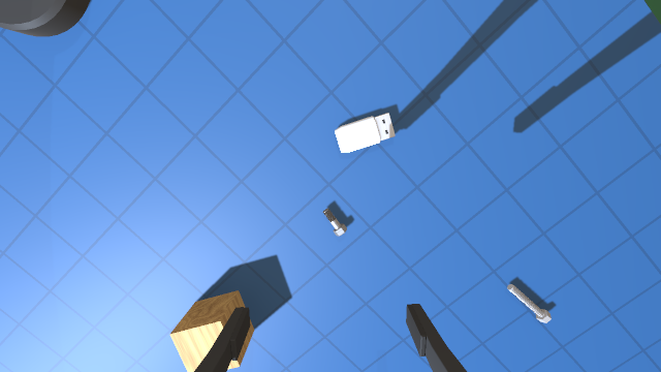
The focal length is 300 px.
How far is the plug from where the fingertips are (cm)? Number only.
13.0
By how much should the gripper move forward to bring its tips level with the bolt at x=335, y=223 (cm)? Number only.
9.5
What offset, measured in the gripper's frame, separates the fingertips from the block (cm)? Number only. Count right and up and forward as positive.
[-9.1, -5.7, 6.7]
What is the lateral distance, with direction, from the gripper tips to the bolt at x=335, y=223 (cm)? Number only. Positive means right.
0.6
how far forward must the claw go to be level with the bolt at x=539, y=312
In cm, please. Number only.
8.9
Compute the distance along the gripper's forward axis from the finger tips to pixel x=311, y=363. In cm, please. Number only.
10.6
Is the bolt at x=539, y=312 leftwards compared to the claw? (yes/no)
no
